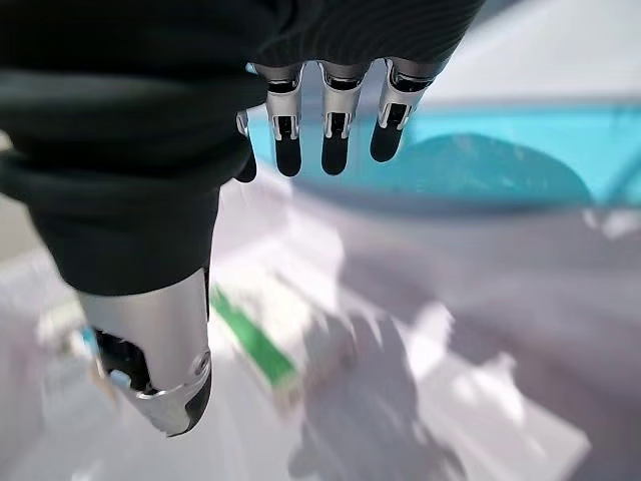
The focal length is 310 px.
point (395, 123) distance from viewpoint (millimetres) = 131
viewer distance to point (431, 96) (millimetres) = 146
distance from point (44, 365) to point (395, 123) (millimetres) = 375
point (609, 204) depth (millimetres) = 107
depth order point (354, 346) vs point (535, 197) - farther = point (354, 346)
farther of point (220, 395) and point (44, 365) = point (44, 365)
